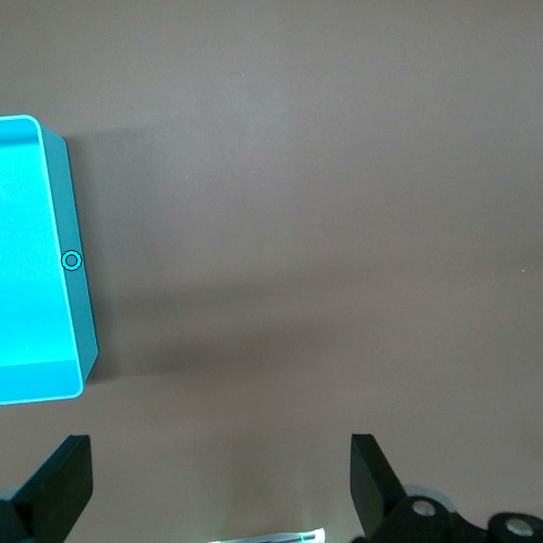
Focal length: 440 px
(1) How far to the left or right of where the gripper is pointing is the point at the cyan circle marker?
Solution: About 207 millimetres to the left, I think.
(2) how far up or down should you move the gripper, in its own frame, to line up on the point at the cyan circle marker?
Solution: Estimate: 49 millimetres up.
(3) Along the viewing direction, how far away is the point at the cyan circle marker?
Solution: Roughly 532 millimetres from the viewpoint.
